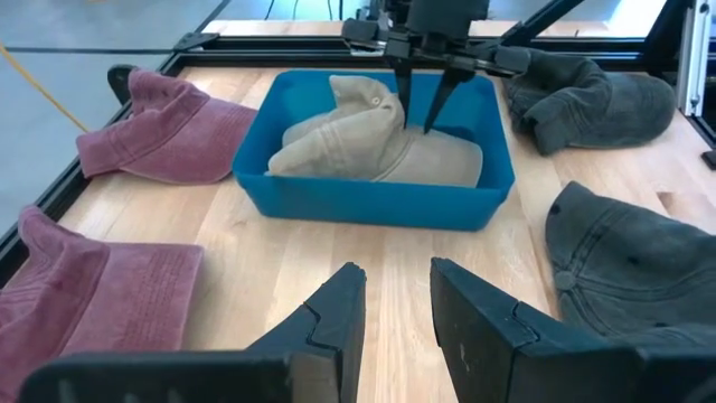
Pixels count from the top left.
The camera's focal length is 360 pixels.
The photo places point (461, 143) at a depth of 37.3 cm.
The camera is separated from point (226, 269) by 33.4 cm.
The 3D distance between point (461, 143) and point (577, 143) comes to 15.5 cm.
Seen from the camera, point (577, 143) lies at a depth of 41.8 cm.
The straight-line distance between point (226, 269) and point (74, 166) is 23.8 cm.
